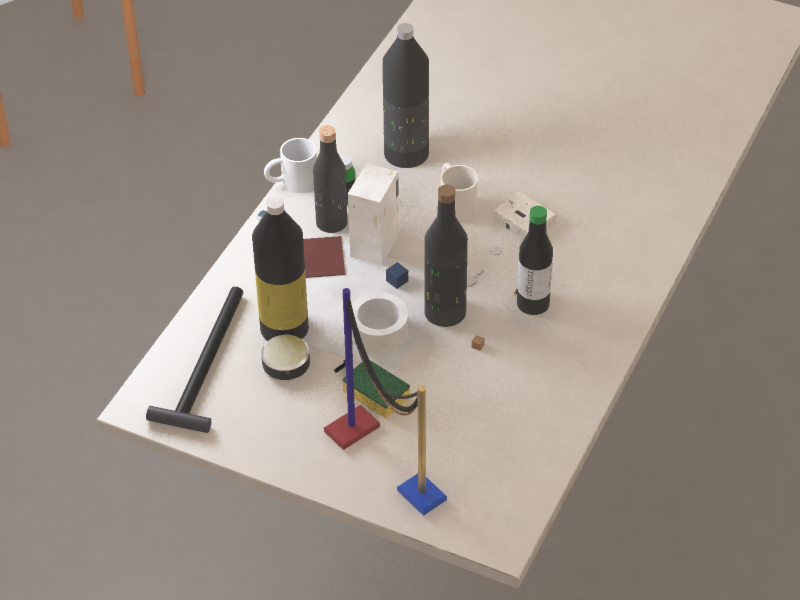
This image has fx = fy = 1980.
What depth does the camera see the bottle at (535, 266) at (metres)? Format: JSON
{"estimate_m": 3.50}
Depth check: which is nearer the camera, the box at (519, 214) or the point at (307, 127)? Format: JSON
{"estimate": "box at (519, 214)"}
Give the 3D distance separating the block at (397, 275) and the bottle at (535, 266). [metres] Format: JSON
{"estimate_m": 0.27}
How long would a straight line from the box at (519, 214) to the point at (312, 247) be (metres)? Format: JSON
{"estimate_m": 0.39}
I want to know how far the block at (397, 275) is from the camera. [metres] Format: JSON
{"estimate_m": 3.62}
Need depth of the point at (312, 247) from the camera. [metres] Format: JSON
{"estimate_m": 3.71}
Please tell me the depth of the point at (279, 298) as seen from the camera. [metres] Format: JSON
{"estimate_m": 3.46}
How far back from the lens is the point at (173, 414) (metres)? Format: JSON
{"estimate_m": 3.40}
